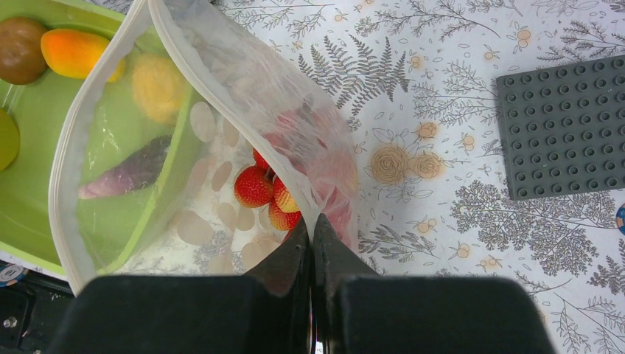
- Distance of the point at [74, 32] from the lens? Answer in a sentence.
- Along the camera's viewing axis, the point at [74, 32] is 39.2 centimetres out.
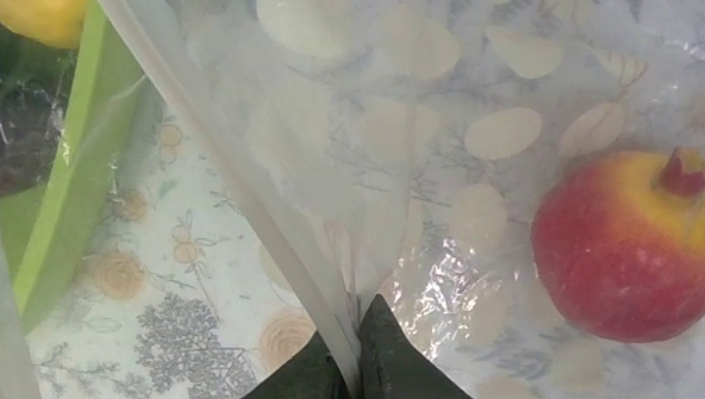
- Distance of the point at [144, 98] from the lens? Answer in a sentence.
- Along the camera's viewing axis, the point at [144, 98] is 31.3 centimetres out.
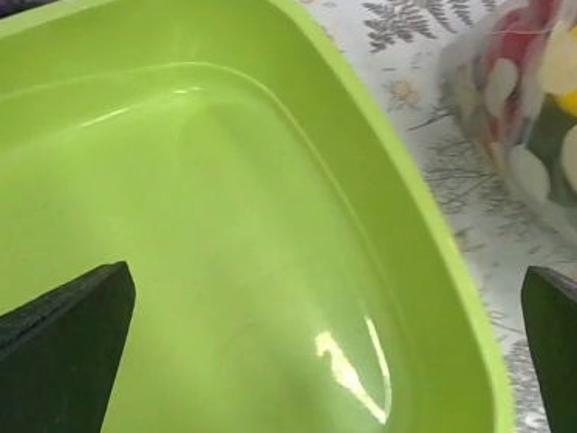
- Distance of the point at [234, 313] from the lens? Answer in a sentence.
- Along the camera's viewing axis, the point at [234, 313] is 34.5 centimetres out.
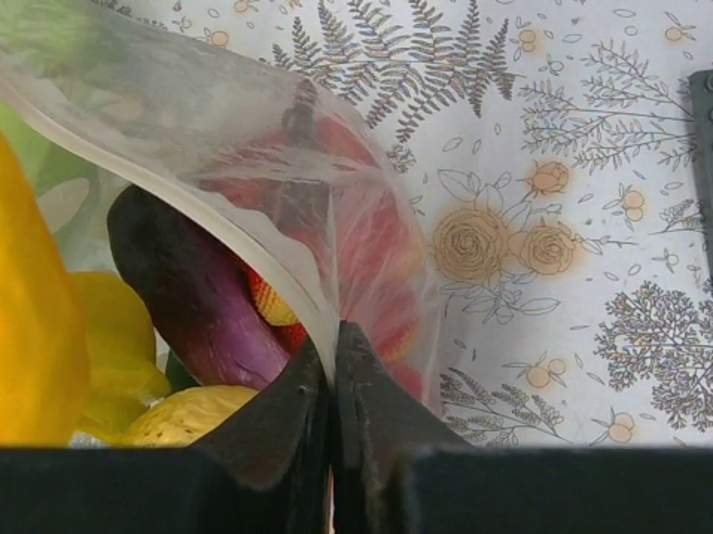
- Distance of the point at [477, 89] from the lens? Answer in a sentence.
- Along the camera's viewing axis, the point at [477, 89] is 36.3 centimetres out.
